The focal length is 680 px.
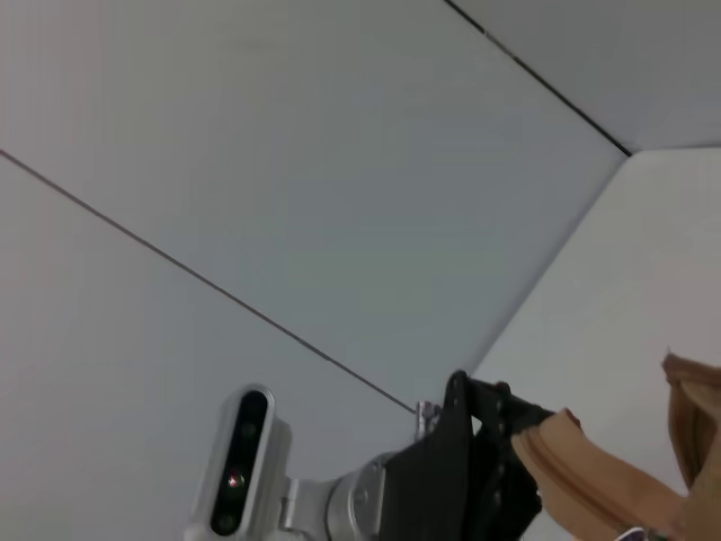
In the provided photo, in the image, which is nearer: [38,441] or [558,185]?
[38,441]

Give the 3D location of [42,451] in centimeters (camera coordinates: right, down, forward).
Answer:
(-34.4, 18.9, 72.7)

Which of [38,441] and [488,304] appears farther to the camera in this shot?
[488,304]

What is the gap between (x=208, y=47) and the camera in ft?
2.31

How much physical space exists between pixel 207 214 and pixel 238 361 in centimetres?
16.6

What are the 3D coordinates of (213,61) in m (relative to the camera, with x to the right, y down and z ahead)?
(-0.160, -0.217, 0.708)

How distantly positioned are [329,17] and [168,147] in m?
0.22

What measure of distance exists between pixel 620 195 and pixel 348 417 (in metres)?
0.40

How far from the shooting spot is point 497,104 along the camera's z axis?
30.76 inches

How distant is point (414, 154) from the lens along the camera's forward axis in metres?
0.77

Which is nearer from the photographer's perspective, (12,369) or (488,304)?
(12,369)

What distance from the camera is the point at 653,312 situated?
0.61 meters

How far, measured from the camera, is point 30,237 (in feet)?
2.27

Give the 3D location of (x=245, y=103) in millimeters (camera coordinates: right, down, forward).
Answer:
(-130, -178, 721)

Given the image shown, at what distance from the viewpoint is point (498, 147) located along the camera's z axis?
2.591 ft

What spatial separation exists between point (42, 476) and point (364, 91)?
0.54 meters

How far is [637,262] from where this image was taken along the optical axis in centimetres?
67.3

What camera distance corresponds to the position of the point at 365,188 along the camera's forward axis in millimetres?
763

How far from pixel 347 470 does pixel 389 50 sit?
48.4cm

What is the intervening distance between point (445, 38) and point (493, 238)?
23.2cm

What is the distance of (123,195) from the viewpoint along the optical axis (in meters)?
0.71
